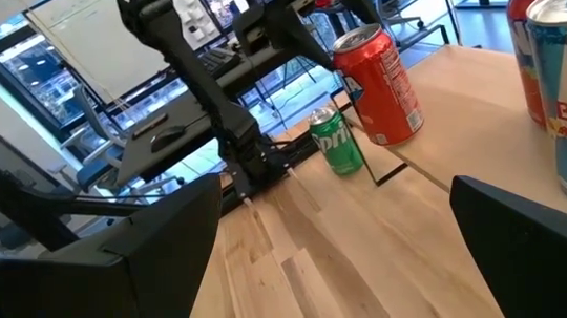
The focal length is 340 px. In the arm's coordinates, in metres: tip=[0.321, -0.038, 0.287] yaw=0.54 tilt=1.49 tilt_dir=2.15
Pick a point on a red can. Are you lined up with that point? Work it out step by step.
Red can: pixel (368, 64)
Going straight down, the gripper lands: below the picture
Error right in the picture: about 0.026 m
Error up in the picture: about 0.233 m
Picture right, in the arm's axes = (cos(yaw), sin(yaw)) = (cos(0.54), sin(0.54)) = (0.858, 0.514)
Picture up, in the arm's axes = (-sin(yaw), cos(yaw)) = (-0.514, 0.858)
Move = error right * picture right + error up * picture up = 0.026 * (0.858, 0.514) + 0.233 * (-0.514, 0.858) = (-0.097, 0.213) m
Target = tip + move = (0.321, -0.038) + (-0.097, 0.213) = (0.224, 0.175) m
Length of the move = sqrt((-0.097)^2 + 0.213^2) = 0.234 m
Lined up (within 0.02 m)? 0.234 >= 0.02, so no
